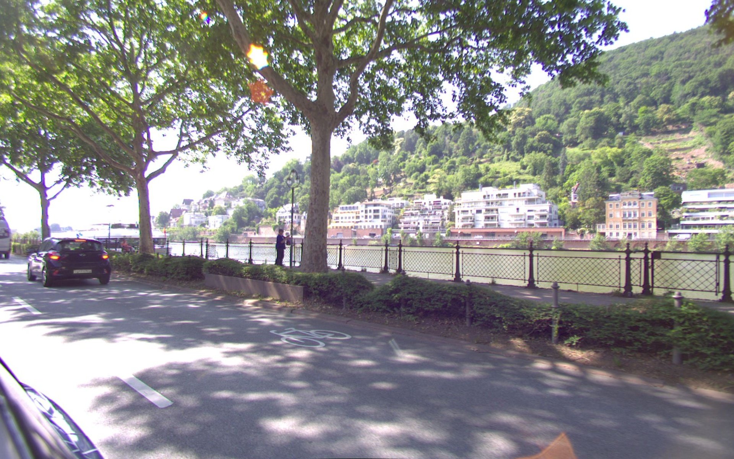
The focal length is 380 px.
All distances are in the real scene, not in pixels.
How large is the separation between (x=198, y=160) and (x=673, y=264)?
2832cm

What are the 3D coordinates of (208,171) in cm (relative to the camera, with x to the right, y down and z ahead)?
(-1136, -406, 2830)

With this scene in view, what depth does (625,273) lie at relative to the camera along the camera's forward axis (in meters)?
9.45

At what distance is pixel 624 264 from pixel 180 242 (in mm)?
25502

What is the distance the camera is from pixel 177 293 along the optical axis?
10.6 m

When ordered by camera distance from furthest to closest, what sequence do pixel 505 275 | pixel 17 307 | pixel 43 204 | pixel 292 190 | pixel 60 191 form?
pixel 60 191 > pixel 43 204 > pixel 292 190 > pixel 505 275 > pixel 17 307

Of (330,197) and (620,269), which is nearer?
(620,269)

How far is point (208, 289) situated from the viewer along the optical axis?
10.7m

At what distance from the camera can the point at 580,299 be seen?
870 centimetres

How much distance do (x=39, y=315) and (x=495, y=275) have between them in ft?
36.0

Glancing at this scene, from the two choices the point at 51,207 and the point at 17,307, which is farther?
the point at 51,207

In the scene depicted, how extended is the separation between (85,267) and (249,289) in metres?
5.37

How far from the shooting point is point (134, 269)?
15121 mm

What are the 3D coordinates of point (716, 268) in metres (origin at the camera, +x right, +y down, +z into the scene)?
(8.23, 0.91, 8.84)

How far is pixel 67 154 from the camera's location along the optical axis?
30578 mm

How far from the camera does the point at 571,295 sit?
9.34 metres

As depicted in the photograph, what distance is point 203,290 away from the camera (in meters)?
10.7

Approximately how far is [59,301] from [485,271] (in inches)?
438

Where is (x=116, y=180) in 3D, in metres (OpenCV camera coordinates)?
(-23.71, -4.51, 36.95)

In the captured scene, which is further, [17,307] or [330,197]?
[330,197]

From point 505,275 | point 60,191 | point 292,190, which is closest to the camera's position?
point 505,275

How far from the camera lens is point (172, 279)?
12.8m

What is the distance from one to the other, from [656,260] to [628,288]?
3.19ft
